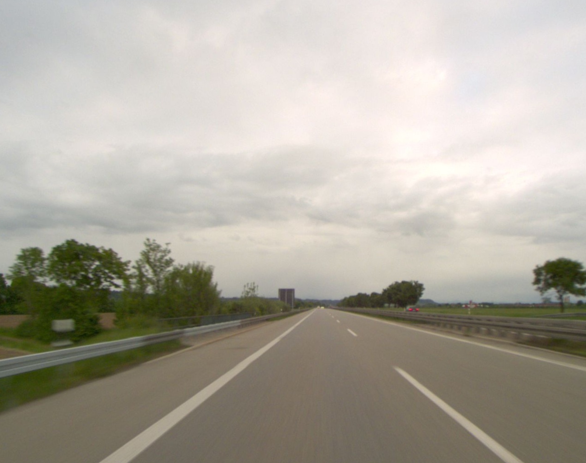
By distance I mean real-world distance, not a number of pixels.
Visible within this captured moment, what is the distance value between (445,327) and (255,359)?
49.2 feet

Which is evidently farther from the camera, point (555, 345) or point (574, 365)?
point (555, 345)

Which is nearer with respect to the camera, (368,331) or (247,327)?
(368,331)

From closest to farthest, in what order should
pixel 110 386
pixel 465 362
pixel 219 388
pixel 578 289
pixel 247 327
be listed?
pixel 219 388, pixel 110 386, pixel 465 362, pixel 247 327, pixel 578 289

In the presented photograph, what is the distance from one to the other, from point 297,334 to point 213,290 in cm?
1900

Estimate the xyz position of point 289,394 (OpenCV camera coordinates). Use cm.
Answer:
(-7, 307, 751)

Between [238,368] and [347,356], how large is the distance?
11.9 ft

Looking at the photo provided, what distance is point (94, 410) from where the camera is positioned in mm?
6925

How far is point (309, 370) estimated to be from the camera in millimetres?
10388

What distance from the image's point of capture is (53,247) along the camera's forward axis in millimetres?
54541

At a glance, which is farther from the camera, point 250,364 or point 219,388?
point 250,364

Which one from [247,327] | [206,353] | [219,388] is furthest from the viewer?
[247,327]

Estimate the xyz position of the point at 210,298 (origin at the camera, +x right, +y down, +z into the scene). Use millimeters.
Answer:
(-8163, 6849, 42036)

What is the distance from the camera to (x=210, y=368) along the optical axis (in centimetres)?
1122

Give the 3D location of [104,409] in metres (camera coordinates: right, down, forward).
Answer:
(-3.25, 3.07, 6.99)

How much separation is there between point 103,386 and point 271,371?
3.87 metres

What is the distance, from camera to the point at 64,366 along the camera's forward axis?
8.87m

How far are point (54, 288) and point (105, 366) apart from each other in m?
51.3

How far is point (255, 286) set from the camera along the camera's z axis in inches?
2273

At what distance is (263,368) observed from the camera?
35.9ft

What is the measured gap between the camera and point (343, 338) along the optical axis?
19.6 metres

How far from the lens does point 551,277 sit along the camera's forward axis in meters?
48.7

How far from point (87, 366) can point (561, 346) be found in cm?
1337
